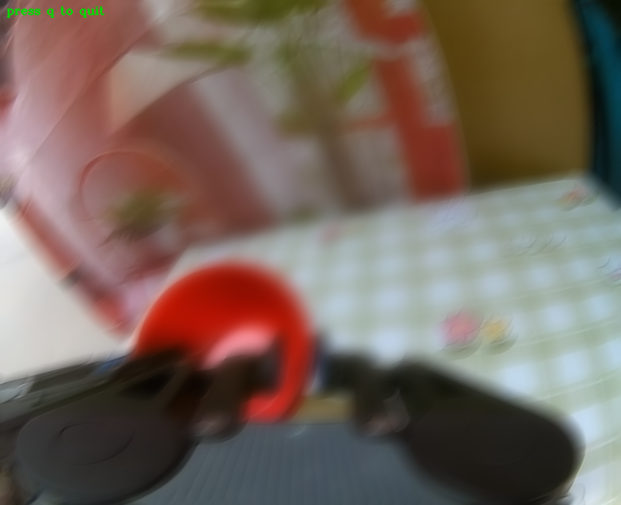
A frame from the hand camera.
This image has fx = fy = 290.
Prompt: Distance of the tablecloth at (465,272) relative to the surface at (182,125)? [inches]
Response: 21.0 inches

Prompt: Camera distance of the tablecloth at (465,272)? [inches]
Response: 12.7 inches

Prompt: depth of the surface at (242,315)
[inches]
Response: 7.3 inches

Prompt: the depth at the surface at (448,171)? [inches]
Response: 17.9 inches

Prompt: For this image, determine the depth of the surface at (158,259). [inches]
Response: 30.4 inches

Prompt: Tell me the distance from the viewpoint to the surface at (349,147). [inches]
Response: 19.0 inches

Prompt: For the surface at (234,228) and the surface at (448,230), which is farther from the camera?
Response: The surface at (234,228)

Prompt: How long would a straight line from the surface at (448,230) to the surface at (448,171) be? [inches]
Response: 5.6 inches

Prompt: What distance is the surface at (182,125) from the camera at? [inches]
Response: 18.7 inches

